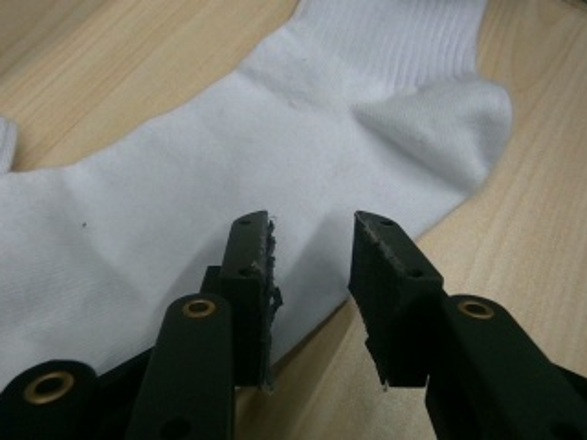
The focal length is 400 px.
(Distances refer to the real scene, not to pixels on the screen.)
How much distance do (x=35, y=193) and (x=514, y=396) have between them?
0.123m

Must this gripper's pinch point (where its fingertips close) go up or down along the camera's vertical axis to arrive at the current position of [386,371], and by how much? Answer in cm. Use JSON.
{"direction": "down", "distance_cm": 2.2}

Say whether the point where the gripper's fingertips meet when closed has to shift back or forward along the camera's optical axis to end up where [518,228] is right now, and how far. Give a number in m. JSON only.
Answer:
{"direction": "forward", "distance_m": 0.019}

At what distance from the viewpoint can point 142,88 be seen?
0.131 m

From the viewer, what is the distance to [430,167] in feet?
0.444

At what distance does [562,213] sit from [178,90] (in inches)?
5.37

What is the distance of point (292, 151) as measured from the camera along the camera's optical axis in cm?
13.1

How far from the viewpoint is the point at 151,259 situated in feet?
0.364

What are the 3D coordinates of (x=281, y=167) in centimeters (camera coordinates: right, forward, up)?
(-0.4, 12.8, 1.7)

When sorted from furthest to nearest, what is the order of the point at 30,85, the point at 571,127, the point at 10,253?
the point at 571,127 → the point at 30,85 → the point at 10,253

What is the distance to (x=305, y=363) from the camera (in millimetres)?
107

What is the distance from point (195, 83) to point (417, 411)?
12.2 cm

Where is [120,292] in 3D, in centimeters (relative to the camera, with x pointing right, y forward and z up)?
(-4.7, 10.6, -2.0)

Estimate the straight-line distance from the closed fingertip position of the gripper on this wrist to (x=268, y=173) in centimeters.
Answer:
2.9

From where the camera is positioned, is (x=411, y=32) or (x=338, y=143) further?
(x=411, y=32)

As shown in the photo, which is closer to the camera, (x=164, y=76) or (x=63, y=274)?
(x=63, y=274)

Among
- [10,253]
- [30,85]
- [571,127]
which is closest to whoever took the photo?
[10,253]

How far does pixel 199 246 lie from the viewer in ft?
0.376

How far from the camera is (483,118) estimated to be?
0.453 feet

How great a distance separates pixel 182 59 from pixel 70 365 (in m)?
0.113

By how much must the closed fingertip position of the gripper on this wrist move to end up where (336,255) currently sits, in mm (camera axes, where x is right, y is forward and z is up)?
(8, 6, -3)

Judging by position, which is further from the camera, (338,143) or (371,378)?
(338,143)

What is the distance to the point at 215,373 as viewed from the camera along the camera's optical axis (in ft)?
0.175

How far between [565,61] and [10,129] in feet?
0.677

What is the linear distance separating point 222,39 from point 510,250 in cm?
12.3

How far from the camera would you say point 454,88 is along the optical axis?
0.141m

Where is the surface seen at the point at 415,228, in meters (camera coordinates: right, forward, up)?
(0.038, 0.127, -0.003)
